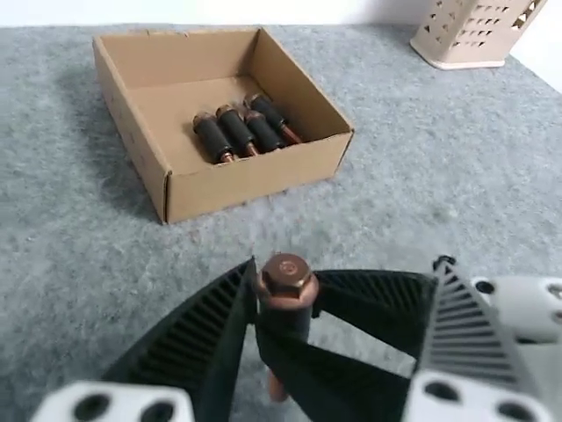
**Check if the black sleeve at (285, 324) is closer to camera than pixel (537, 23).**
yes

